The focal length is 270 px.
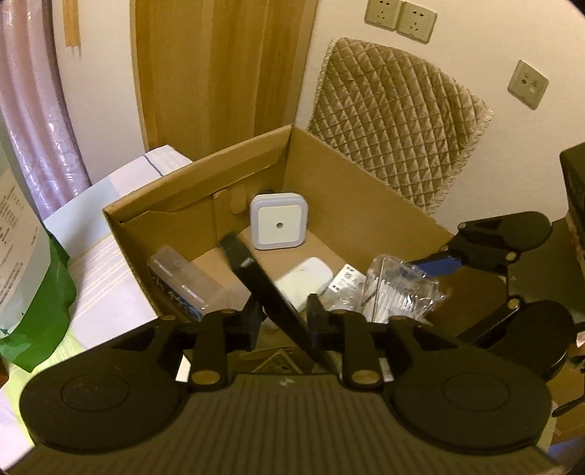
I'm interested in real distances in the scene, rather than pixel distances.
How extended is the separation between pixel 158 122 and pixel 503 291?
1.715 feet

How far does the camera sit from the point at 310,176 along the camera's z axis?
0.298 m

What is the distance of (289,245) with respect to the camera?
1.087 feet

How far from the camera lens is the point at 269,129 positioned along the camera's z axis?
29.00 inches

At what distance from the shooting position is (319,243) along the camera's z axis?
34.4 cm

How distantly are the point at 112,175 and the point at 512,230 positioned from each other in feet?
1.731

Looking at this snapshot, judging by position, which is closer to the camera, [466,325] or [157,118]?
[466,325]

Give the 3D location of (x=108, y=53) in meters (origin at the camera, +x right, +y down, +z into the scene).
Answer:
(-0.302, -0.303, 0.312)

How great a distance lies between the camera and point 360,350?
0.071 m

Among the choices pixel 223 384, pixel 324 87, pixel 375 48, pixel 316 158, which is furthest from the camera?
pixel 324 87

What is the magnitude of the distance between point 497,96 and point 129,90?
0.751 meters

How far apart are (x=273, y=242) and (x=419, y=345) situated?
0.856 ft

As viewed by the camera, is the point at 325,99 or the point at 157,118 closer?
the point at 157,118

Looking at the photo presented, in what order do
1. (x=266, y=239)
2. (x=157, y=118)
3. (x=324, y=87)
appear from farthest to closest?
(x=324, y=87), (x=157, y=118), (x=266, y=239)

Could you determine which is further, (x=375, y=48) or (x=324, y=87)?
(x=324, y=87)

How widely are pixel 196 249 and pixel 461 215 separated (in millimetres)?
717

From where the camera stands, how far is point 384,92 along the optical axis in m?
0.562

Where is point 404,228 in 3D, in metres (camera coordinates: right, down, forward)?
(0.111, -0.003, 0.243)

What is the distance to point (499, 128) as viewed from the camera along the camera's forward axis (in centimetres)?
47.5

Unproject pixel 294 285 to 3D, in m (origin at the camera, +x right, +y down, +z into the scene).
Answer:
(0.007, 0.054, 0.274)

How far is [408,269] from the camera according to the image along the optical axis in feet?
0.642

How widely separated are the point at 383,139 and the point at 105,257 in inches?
24.84

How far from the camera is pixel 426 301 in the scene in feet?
0.599
